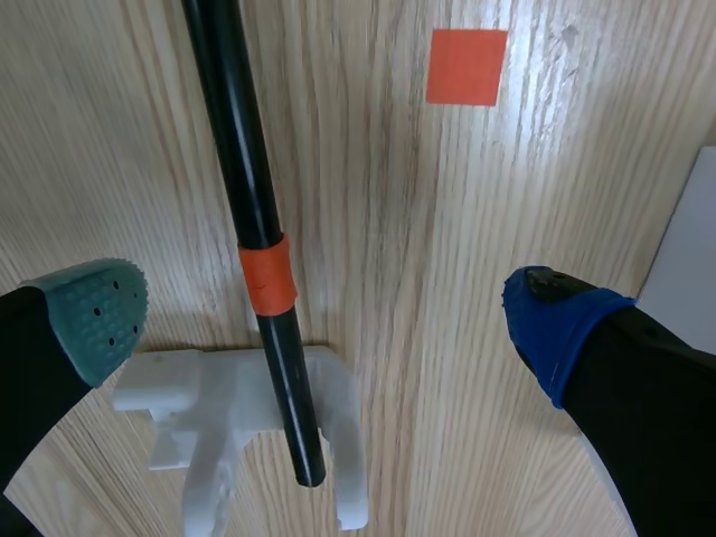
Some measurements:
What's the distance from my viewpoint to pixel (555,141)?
about 13.1 centimeters
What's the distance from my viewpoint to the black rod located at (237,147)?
about 10.1 centimeters
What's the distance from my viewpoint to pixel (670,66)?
about 12.1 centimeters
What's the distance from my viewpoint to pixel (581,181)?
about 14.0 centimeters
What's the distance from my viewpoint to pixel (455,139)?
about 12.9 centimeters
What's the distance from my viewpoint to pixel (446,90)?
about 12.0 centimeters
